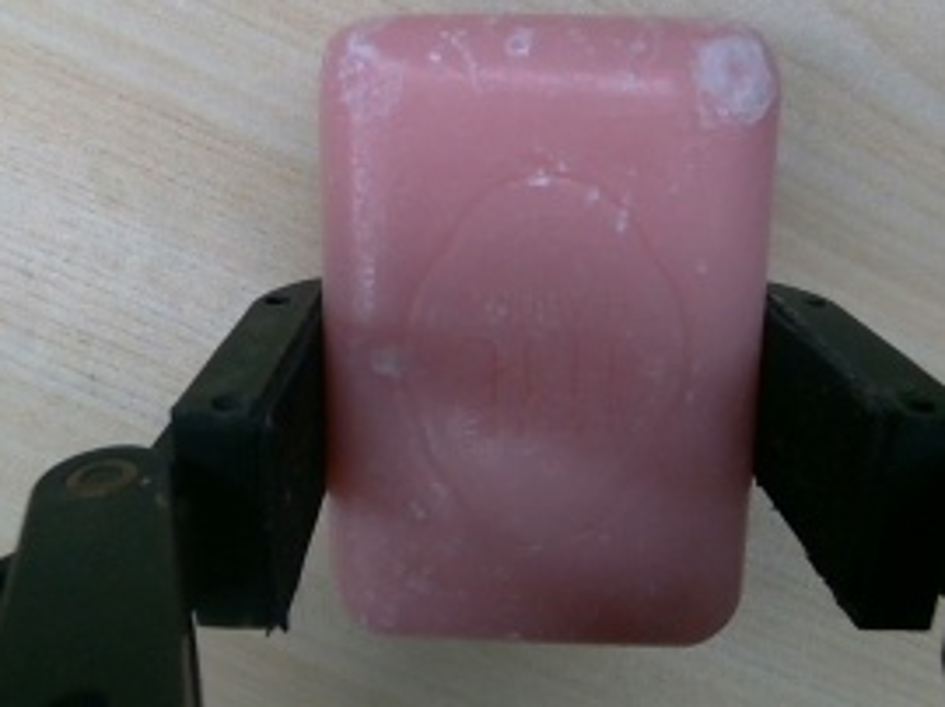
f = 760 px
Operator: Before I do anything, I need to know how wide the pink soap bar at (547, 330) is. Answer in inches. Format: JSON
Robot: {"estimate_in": 1.8}
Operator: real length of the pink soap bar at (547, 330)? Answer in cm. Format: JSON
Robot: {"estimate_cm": 6.8}
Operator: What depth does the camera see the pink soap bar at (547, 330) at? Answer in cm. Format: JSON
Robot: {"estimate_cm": 7.9}
